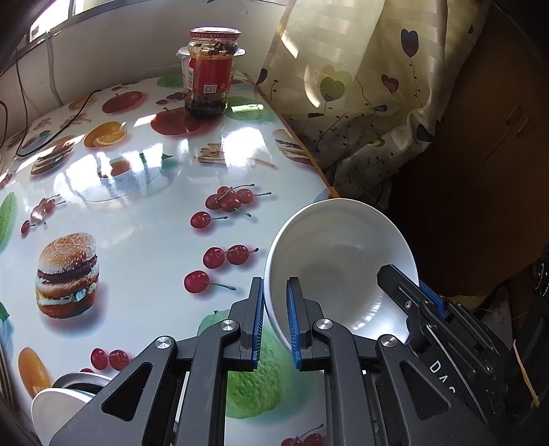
Q: What's the as-the-crow-flies distance from the red label at (209,75) to the white bowl at (340,261)?
A: 260 mm
Q: Find the depth of the patterned curtain at (360,86).
A: 330 mm
Q: quick q: the red label at (209,75) farther from cam than the fruit-print table at (144,213)?
A: Yes
Q: Check whether the distance from the camera to the spot at pixel (210,223) exceeds 400 mm.
A: No
